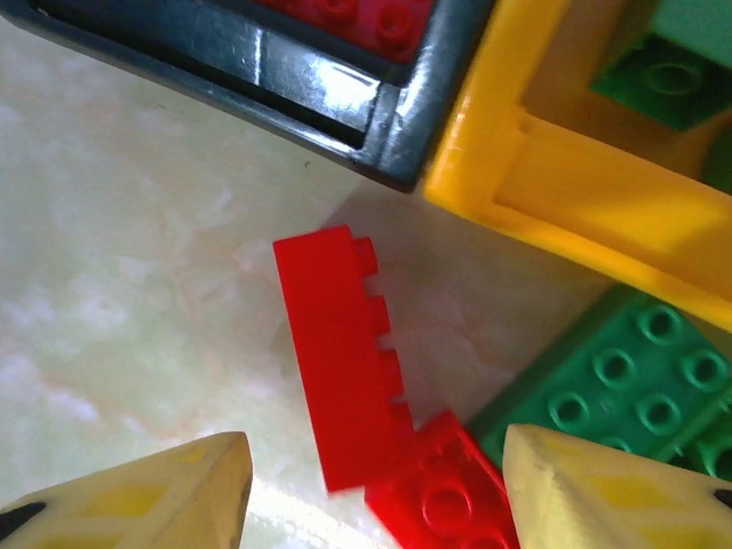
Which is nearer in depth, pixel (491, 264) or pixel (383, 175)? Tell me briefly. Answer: Pixel (383, 175) is closer.
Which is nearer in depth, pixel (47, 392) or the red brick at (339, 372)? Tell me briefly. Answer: The red brick at (339, 372) is closer.
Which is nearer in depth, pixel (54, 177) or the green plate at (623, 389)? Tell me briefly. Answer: The green plate at (623, 389) is closer.
